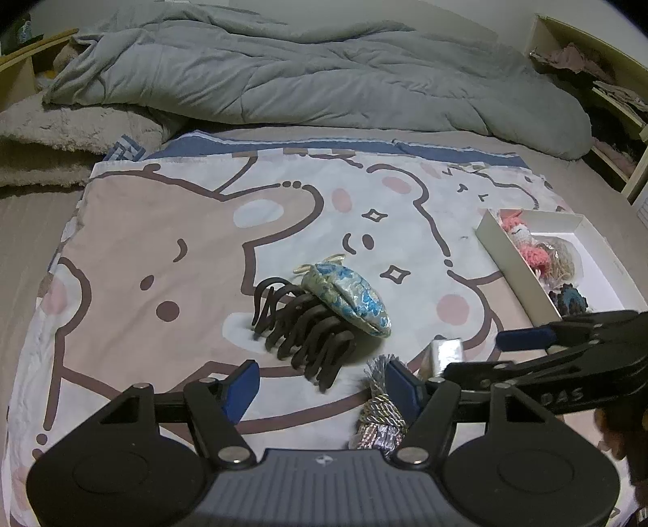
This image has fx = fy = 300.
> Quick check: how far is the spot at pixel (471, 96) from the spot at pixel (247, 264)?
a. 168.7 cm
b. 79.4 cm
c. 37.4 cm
b
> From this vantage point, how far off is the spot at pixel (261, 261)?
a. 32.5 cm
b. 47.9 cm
a
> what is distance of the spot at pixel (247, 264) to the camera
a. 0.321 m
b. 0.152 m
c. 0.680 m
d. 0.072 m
a
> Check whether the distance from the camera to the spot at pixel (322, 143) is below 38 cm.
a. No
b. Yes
a
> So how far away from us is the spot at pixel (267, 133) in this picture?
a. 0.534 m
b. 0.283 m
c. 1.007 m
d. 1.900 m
a
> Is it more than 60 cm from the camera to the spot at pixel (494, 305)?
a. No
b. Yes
a
